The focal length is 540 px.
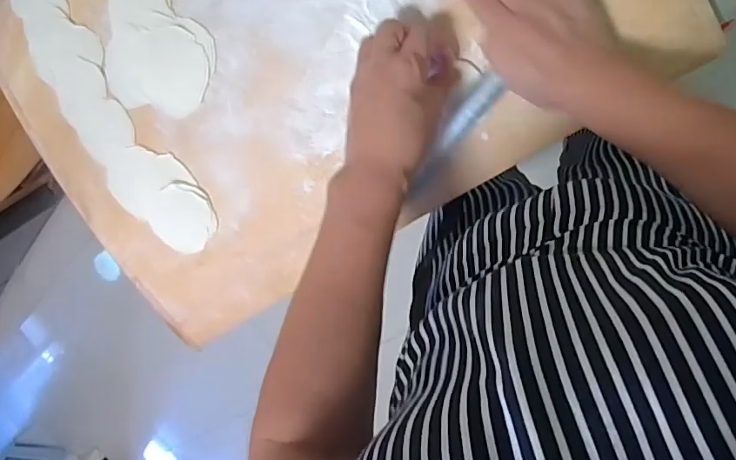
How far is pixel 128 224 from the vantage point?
591 millimetres

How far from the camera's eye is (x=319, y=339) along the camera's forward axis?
0.34m

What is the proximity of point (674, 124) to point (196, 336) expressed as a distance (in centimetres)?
58.9

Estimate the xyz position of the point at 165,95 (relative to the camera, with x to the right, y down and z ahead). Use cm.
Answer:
(-21.6, -13.9, 52.0)

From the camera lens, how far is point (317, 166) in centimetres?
52.5

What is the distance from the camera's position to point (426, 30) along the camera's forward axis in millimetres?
407

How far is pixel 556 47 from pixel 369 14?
0.17 m

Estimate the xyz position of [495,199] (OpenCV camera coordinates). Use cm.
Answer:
(12.3, -3.0, 50.7)

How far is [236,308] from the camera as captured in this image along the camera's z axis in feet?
2.05

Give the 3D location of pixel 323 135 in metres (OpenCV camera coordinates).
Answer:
(-0.044, -0.091, 0.511)

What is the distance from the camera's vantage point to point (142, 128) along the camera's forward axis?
543 mm

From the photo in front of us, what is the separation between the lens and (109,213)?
59.4 centimetres

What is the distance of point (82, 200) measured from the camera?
60.7 centimetres

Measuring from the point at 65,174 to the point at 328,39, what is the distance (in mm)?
390

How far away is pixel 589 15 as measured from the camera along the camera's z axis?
37.0cm
